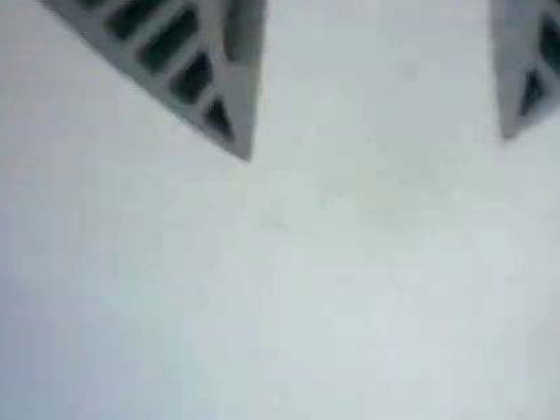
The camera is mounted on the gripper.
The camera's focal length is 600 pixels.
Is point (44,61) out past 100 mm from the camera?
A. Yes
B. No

A.

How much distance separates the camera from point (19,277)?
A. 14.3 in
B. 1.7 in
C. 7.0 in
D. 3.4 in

C.

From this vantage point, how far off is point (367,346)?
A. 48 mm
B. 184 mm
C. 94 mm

B.

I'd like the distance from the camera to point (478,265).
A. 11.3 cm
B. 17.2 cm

B.

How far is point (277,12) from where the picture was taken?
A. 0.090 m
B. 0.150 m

B.

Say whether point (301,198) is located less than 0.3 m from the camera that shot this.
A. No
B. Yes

B.

